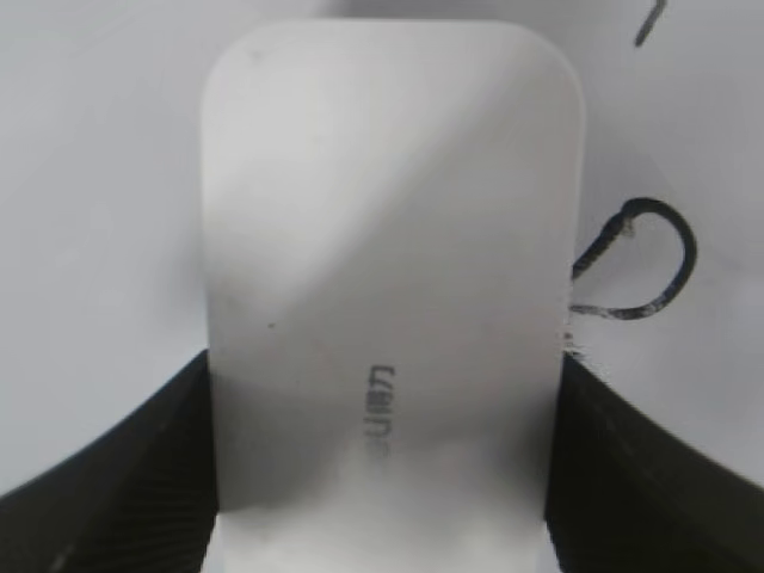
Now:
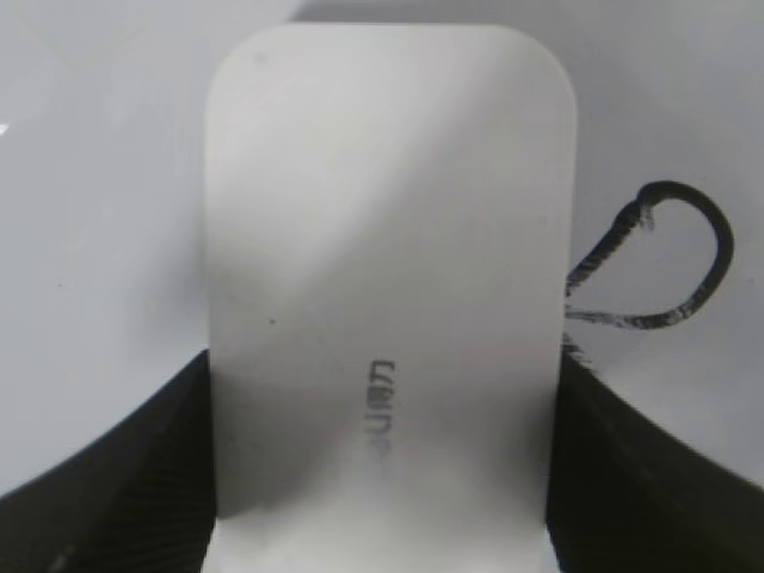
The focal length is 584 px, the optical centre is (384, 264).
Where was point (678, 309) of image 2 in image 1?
[652, 304]
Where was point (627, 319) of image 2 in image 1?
[610, 311]
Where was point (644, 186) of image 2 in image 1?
[626, 201]
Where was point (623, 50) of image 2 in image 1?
[611, 91]
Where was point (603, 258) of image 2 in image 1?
[592, 260]
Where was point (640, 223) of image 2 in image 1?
[623, 232]
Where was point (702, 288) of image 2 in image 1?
[672, 287]
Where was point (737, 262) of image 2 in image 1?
[700, 265]
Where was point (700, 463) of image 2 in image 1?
on the gripper
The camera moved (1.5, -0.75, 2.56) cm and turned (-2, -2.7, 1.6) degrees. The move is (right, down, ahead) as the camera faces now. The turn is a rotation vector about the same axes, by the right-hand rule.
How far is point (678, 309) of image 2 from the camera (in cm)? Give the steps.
In image 1: (652, 304)
Lens distortion: small
Without the rotation = (652, 304) rotated by (2, 2.7, -1.6) degrees = (686, 276)
Shift in y = 276 - 309 = -33 px
Pixels from centre = 276 - 264 = 12 px
Depth = (focal length * move down - pixels from centre * move ahead) / shift = (584 * (-0.75) - 12 * 2.56) / (-33) = (-438 - 30.72) / (-33) = -468.72 / (-33) = 14.2 cm
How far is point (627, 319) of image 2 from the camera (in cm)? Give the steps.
In image 1: (610, 311)
Lens distortion: small
Without the rotation = (610, 311) rotated by (2, 2.7, -1.6) degrees = (643, 284)
Shift in y = 284 - 319 = -35 px
Pixels from centre = 284 - 264 = 20 px
Depth = (focal length * move down - pixels from centre * move ahead) / shift = (584 * (-0.75) - 20 * 2.56) / (-35) = (-438 - 51.2) / (-35) = -489.2 / (-35) = 14.0 cm
